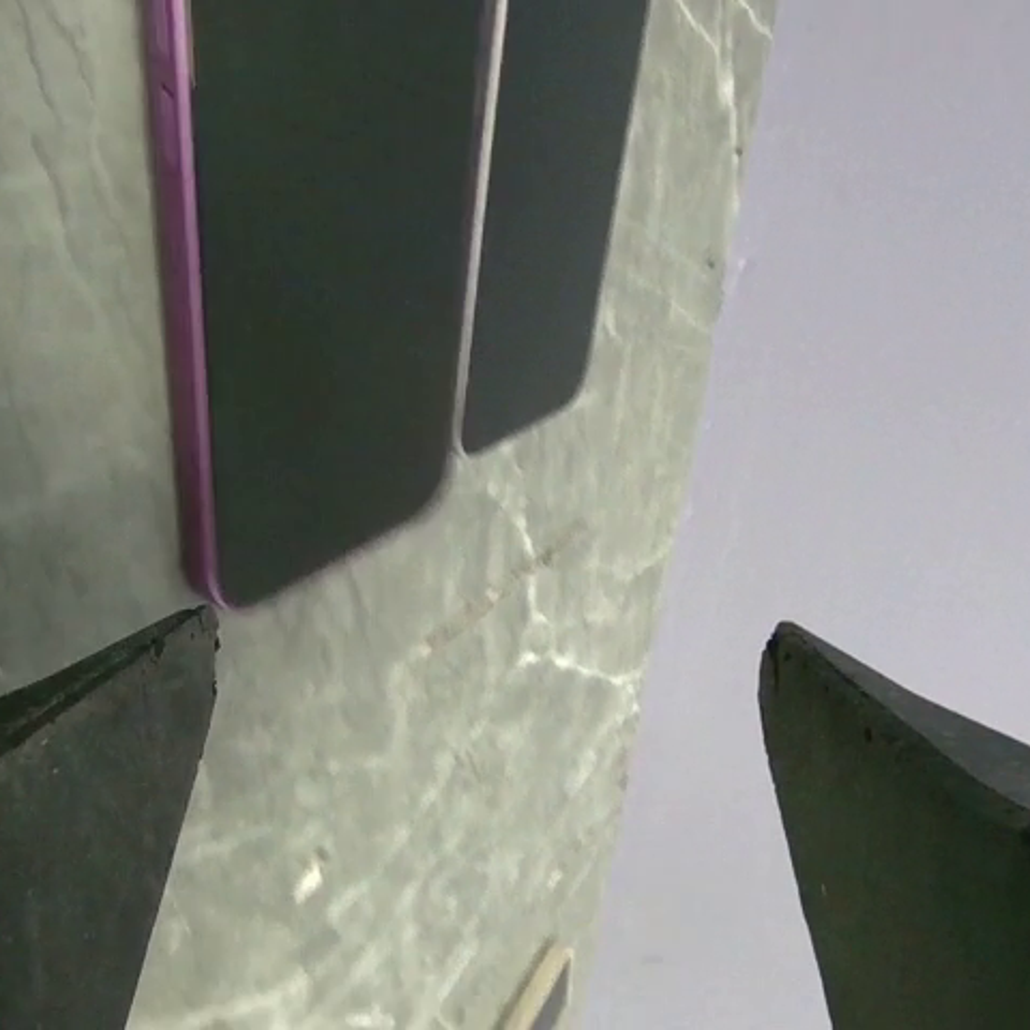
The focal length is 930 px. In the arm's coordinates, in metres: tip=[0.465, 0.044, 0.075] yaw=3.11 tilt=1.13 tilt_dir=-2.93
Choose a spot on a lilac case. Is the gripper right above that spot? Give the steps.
Lilac case: at (194, 473)
Going straight down, the gripper lands at: (242, 540)
Error right in the picture ≈ -0.005 m
Error up in the picture ≈ 0.017 m
Picture right, in the arm's axes = (cos(yaw), sin(yaw)) = (cos(3.11), sin(3.11)) = (-1.000, 0.032)
Picture up, in the arm's axes = (-sin(yaw), cos(yaw)) = (-0.032, -1.000)
Move = error right × picture right + error up × picture up = -0.005 × (-1.000, 0.032) + 0.017 × (-0.032, -1.000) = (0.004, -0.017) m
Goal = tip + move = (0.465, 0.044) + (0.004, -0.017) = (0.469, 0.027) m
Length of the move = √(0.004² + (-0.017)²) = 0.017 m
Lined up (within 0.02 m)? 0.017 < 0.02, so yes
